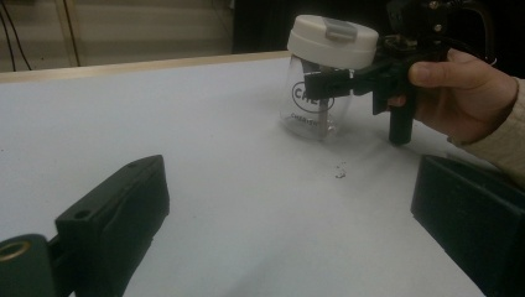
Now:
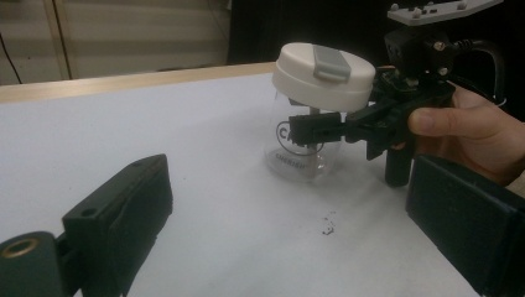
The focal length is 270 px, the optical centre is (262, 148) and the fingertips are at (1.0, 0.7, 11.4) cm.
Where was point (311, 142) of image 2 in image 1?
[323, 97]
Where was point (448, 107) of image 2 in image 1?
[444, 61]
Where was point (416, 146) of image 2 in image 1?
[417, 103]
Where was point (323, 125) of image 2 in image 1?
[334, 80]
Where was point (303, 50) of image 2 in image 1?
[315, 17]
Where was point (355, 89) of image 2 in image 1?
[362, 48]
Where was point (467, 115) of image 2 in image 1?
[460, 67]
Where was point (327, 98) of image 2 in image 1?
[337, 56]
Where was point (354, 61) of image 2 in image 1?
[360, 27]
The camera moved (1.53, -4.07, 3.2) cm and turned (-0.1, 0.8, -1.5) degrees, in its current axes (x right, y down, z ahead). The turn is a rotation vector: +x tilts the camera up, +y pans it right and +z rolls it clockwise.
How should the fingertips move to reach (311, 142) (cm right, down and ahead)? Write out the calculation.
In image 1: (323, 97)
Lens distortion: small
Corrected for the turn = (323, 97) rotated by (0.1, -0.8, 1.5) degrees = (320, 98)
Disparity in y = 98 - 142 = -44 px
Pixels from centre = 98 - 148 = -50 px
Depth = (focal length * move down - pixels from centre * move ahead) / disparity = (270 * (-4.07) - (-50) * 3.2) / (-44) = (-1098.9 - (-160)) / (-44) = -938.9 / (-44) = 21.3 cm
Right of the camera = (x - centre x) * depth / focal length = (311 - 262) * 21.3 / 270 = 3.9 cm
Down from the camera = (y - centre y) * depth / focal length = (142 - 148) * 21.3 / 270 = -0.5 cm
Offset = (right, down, depth) - fingertips = (3.9, -0.5, 21.3) - (1.0, 0.7, 11.4) = (2.9, -1.2, 9.9) cm
If I closed now, would that point be between the fingertips? no
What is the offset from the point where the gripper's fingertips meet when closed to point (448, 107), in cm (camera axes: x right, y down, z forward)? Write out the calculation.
In image 1: (444, 61)
Lens distortion: small
Corrected for the turn = (444, 61) rotated by (0.1, -0.8, 1.5) degrees = (441, 66)
Disparity in y = 66 - 107 = -41 px
Pixels from centre = 66 - 148 = -82 px
Depth = (focal length * move down - pixels from centre * move ahead) / disparity = (270 * (-4.07) - (-82) * 3.2) / (-41) = (-1098.9 - (-262.4)) / (-41) = -836.5 / (-41) = 20.4 cm
Right of the camera: about 14.2 cm
Down from the camera: about -3.2 cm
Offset = (right, down, depth) - fingertips = (14.2, -3.2, 20.4) - (1.0, 0.7, 11.4) = (13.2, -3.9, 9.0) cm
If I closed now, would that point be between the fingertips? no
